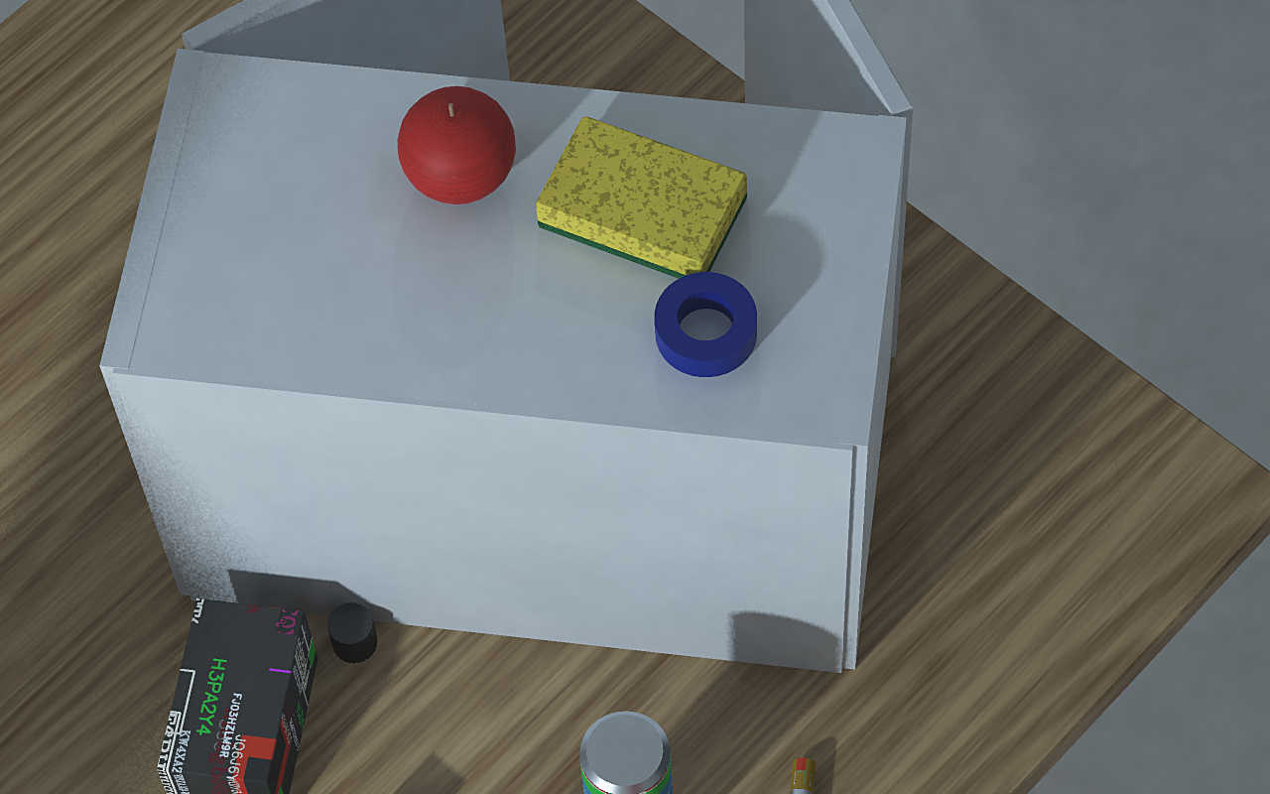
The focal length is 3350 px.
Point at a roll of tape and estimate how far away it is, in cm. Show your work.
Position in the image: (699, 298)
Endpoints: (705, 272), (705, 376)
Span in pixels = 376 - 272 = 104 px
Physical span ≈ 6.2 cm
Distance = focal length · physical span / span in pixels = 3350 · 6.2 / 104 = 199.7 cm
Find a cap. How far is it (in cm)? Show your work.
Position in the image: (352, 632)
Endpoints: (345, 603), (359, 662)
Span in pixels = √((359 - 345)² + (662 - 603)²) = 61 px
Physical span ≈ 3.9 cm
Distance = focal length · physical span / span in pixels = 3350 · 3.9 / 61 = 214.2 cm
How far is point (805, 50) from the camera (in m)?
2.098
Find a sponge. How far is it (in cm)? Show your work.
Position in the image: (641, 199)
Endpoints: (554, 168), (729, 232)
Span in pixels = √((729 - 554)² + (232 - 168)²) = 186 px
Physical span ≈ 10.8 cm
Distance = focal length · physical span / span in pixels = 3350 · 10.8 / 186 = 194.5 cm
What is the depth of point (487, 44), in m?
2.191
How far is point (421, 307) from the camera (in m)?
1.917
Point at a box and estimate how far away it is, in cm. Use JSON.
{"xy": [238, 701], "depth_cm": 205.0}
